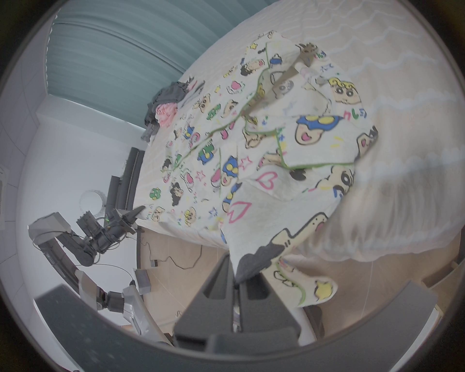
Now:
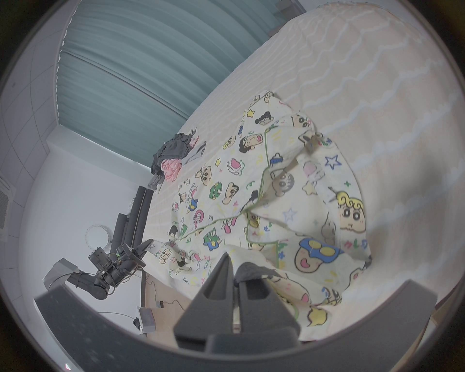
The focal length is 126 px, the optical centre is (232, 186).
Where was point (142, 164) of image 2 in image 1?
[134, 124]
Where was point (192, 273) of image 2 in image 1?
[183, 194]
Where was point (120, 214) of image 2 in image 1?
[113, 177]
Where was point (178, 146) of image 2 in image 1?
[174, 91]
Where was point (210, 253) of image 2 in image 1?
[203, 167]
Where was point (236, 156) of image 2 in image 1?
[236, 79]
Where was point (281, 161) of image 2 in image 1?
[280, 63]
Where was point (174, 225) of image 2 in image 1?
[168, 159]
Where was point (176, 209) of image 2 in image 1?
[170, 146]
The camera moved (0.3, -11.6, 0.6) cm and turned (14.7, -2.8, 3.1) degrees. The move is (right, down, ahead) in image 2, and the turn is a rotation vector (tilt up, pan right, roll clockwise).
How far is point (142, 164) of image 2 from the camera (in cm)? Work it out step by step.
Same point in image 1: (134, 124)
Lens distortion: too large to triangulate
Depth by eye ≈ 230.7 cm
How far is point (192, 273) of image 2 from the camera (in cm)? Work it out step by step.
Same point in image 1: (183, 194)
Lens distortion: too large to triangulate
Depth by eye ≈ 25.6 cm
